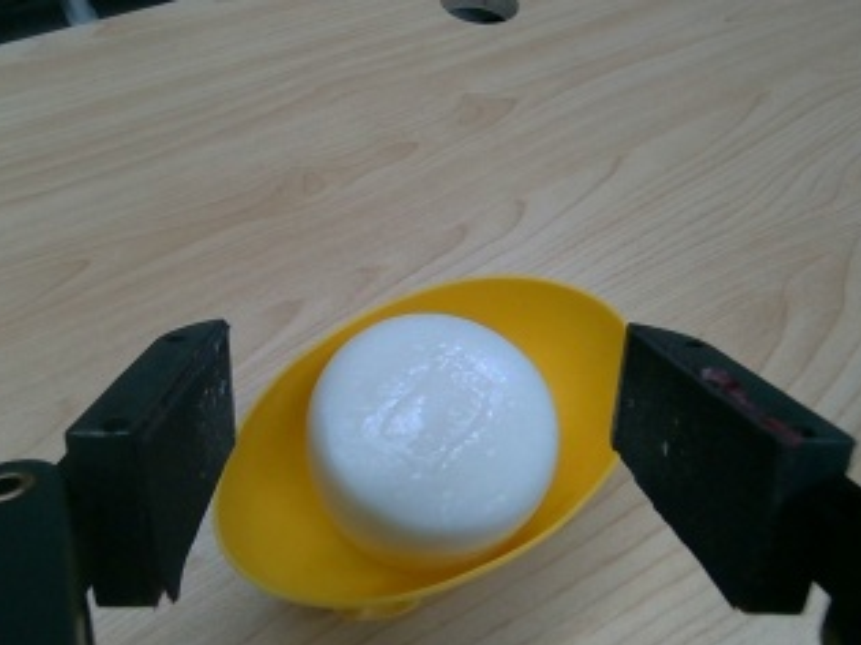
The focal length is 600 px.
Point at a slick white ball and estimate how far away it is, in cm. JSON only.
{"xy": [433, 433], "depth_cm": 14.4}
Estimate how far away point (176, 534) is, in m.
0.077
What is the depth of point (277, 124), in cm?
30.1
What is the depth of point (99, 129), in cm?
29.3
